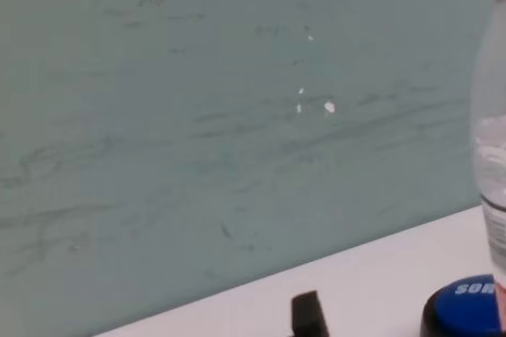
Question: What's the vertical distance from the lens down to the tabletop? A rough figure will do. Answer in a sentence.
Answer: The camera is 23 centimetres above the tabletop.

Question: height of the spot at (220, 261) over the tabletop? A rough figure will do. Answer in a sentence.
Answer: Relative to the tabletop, the height of the spot at (220, 261) is 2 centimetres.

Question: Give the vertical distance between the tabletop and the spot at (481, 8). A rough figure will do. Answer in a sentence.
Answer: The spot at (481, 8) is 17 centimetres above the tabletop.

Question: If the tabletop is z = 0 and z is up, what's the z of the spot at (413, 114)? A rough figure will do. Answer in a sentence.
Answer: The spot at (413, 114) is 10 centimetres above the tabletop.

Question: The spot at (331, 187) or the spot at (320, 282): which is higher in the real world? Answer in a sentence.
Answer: Of the spot at (331, 187) and the spot at (320, 282), the spot at (331, 187) is higher.

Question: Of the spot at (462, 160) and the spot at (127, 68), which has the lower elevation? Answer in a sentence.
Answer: The one that's lower is the spot at (462, 160).

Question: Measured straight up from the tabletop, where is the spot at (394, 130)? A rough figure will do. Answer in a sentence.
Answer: The spot at (394, 130) is 9 centimetres above the tabletop.

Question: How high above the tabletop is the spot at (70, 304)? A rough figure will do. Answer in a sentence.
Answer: The spot at (70, 304) is 3 centimetres above the tabletop.

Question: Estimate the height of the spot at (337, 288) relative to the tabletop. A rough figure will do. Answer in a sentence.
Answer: Relative to the tabletop, the height of the spot at (337, 288) is 0 centimetres.

